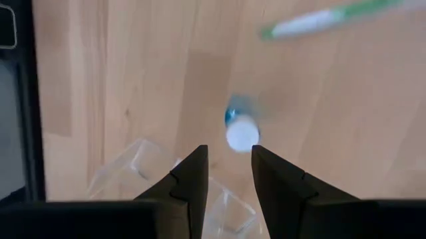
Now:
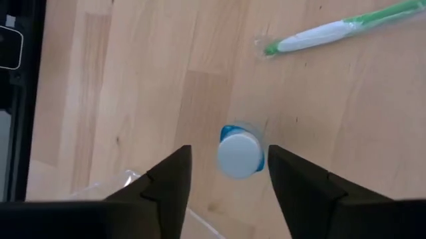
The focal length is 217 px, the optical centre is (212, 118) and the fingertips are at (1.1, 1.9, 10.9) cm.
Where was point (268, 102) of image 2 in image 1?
[262, 77]
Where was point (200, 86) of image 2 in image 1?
[202, 64]
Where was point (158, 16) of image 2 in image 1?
out of view
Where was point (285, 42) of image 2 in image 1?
[279, 29]
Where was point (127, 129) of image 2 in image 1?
[136, 102]
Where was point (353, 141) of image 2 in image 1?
[329, 108]
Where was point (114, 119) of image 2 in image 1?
[122, 93]
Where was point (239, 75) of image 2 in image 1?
[238, 54]
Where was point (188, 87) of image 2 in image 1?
[191, 65]
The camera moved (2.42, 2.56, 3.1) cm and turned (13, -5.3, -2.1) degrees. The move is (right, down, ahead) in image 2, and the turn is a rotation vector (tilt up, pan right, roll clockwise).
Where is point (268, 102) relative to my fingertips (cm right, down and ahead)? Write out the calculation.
In image 1: (262, 77)
Lens distortion: small
With the camera's turn undone = (262, 77) rotated by (-13, 5.3, 2.1) degrees = (283, 129)
Shift in y = 129 - 102 = 27 px
Pixels from centre = 129 - 118 = 11 px
Depth = (focal length * move down - pixels from centre * move ahead) / shift = (217 * 2.56 - 11 * 3.1) / 27 = (555.52 - 34.1) / 27 = 521.42 / 27 = 19.3 cm
Right of the camera = (x - centre x) * depth / focal length = (268 - 212) * 19.3 / 217 = 5.0 cm
Down from the camera = (y - centre y) * depth / focal length = (102 - 118) * 19.3 / 217 = -1.4 cm
Offset = (right, down, depth) - fingertips = (5.0, -1.4, 19.3) - (1.1, 1.9, 10.9) = (3.9, -3.3, 8.4) cm
Is that point where the fingertips would close? no
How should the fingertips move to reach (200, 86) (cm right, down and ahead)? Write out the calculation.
In image 1: (202, 64)
Lens distortion: small
With the camera's turn undone = (202, 64) rotated by (-13, 5.3, 2.1) degrees = (223, 114)
Shift in y = 114 - 86 = 28 px
Pixels from centre = 114 - 118 = -4 px
Depth = (focal length * move down - pixels from centre * move ahead) / shift = (217 * 2.56 - (-4) * 3.1) / 28 = (555.52 - (-12.4)) / 28 = 567.92 / 28 = 20.3 cm
Right of the camera = (x - centre x) * depth / focal length = (200 - 212) * 20.3 / 217 = -1.1 cm
Down from the camera = (y - centre y) * depth / focal length = (86 - 118) * 20.3 / 217 = -3.0 cm
Offset = (right, down, depth) - fingertips = (-1.1, -3.0, 20.3) - (1.1, 1.9, 10.9) = (-2.2, -4.9, 9.4) cm
Is that point where the fingertips would close? no
